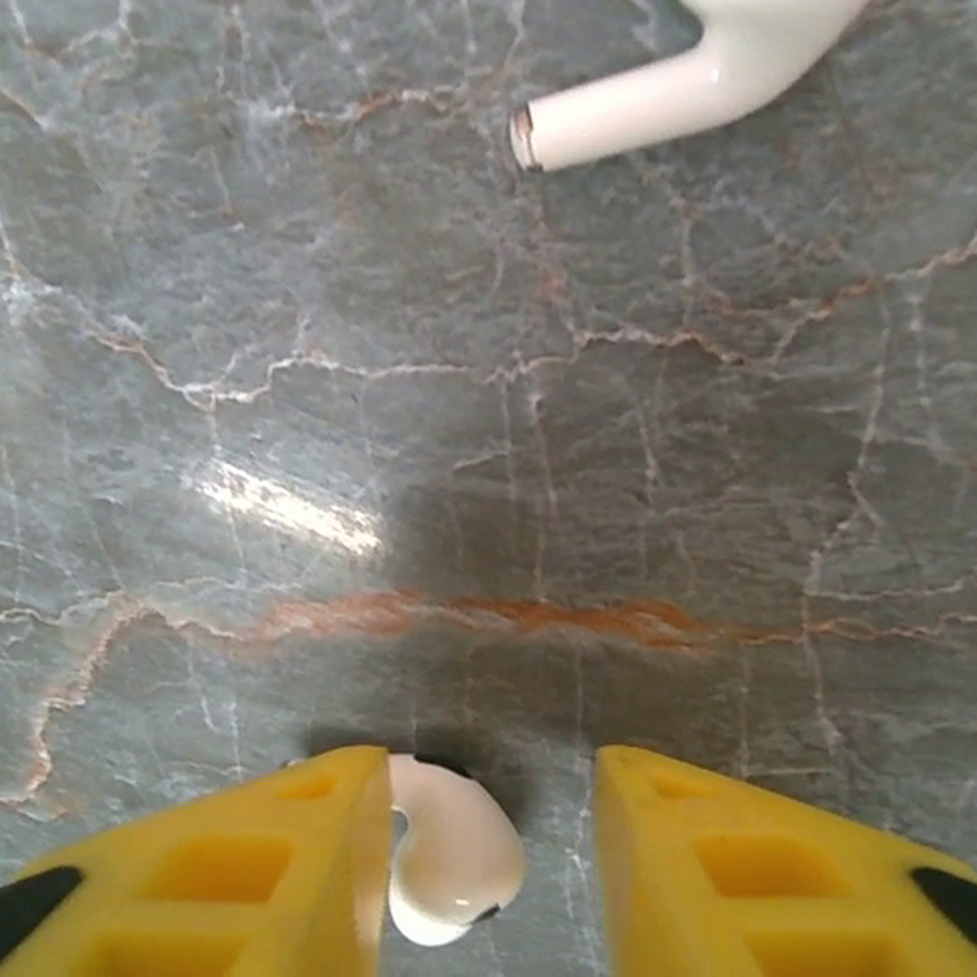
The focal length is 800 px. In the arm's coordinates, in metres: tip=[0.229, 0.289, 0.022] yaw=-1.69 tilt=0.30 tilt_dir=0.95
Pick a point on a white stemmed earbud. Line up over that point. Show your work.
White stemmed earbud: at (456, 859)
Spot straight below the gripper: (506, 750)
Error right in the picture ≈ -0.003 m
Error up in the picture ≈ -0.008 m
Picture right, in the arm's axes = (cos(yaw), sin(yaw)) = (cos(-1.69), sin(-1.69)) = (-0.119, -0.993)
Picture up, in the arm's axes = (-sin(yaw), cos(yaw)) = (0.993, -0.119)
Move = error right × picture right + error up × picture up = -0.003 × (-0.119, -0.993) + (-0.008) × (0.993, -0.119) = (-0.008, 0.004) m
Goal = tip + move = (0.229, 0.289) + (-0.008, 0.004) = (0.221, 0.293) m
Distance to move = √((-0.008)² + 0.004²) = 0.009 m
Lined up before the move (within 0.02 m)? 0.009 < 0.02, so yes
